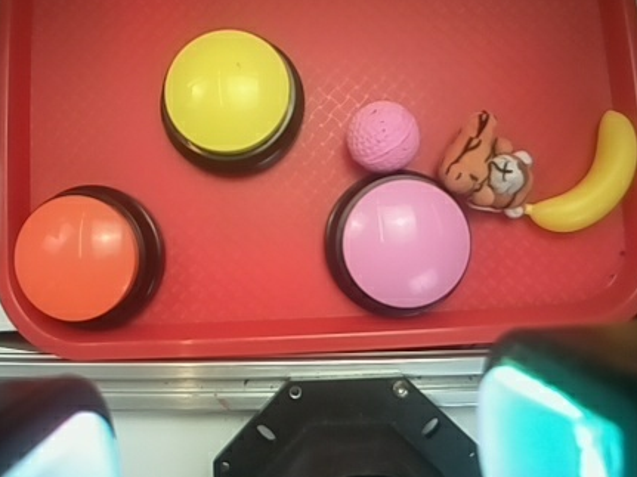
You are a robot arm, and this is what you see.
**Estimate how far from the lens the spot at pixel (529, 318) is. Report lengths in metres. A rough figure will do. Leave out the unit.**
0.29

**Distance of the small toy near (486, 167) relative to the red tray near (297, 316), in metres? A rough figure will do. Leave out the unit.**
0.14

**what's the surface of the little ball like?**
it's covered in a bumpy, dimpled texture.

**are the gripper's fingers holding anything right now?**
no, the gripper is open and empty.

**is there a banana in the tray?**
yes, a yellow one

